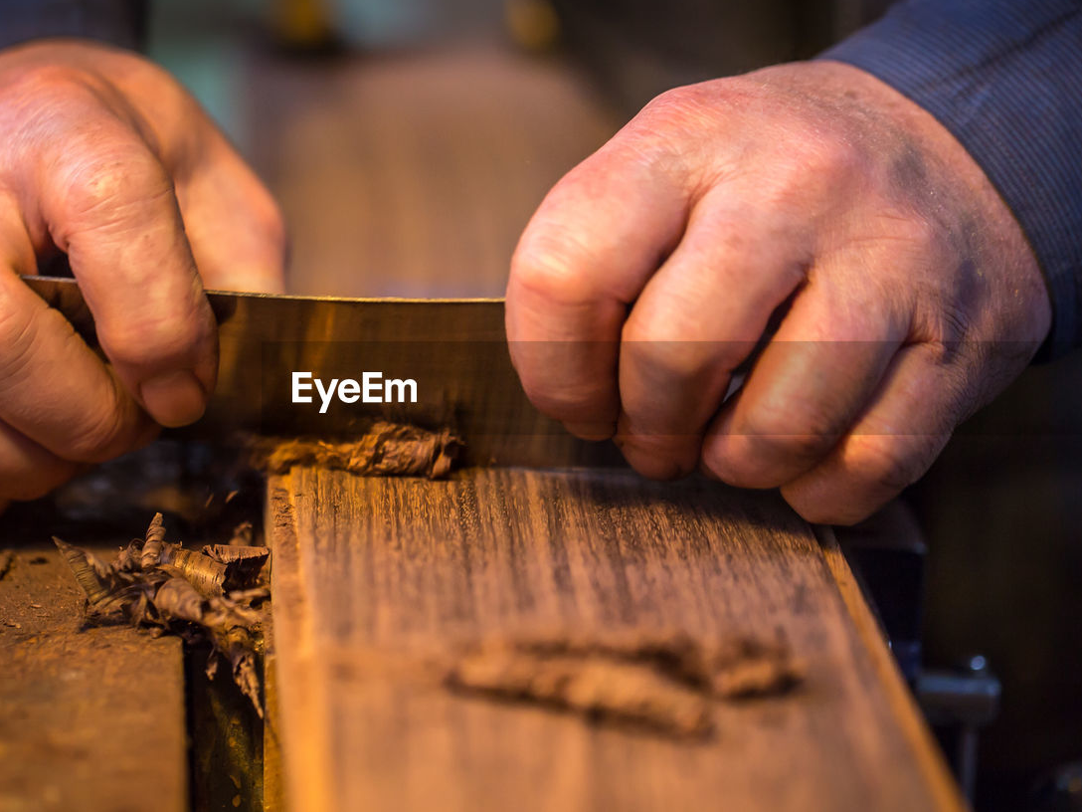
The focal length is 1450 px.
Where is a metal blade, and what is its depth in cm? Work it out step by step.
Position in the image: (366, 347)
Edge pixels: (25, 281), (621, 459)
Size in the image = √((621 − 25)² + (459 − 281)²) = 622 px
True size ≈ 12.5 cm
Depth = focal length × true size / size in the image = 1450 × 12.5 / 622 = 29.1 cm
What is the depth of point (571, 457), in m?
0.30
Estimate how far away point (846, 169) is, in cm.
26.2
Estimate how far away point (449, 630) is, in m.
0.23
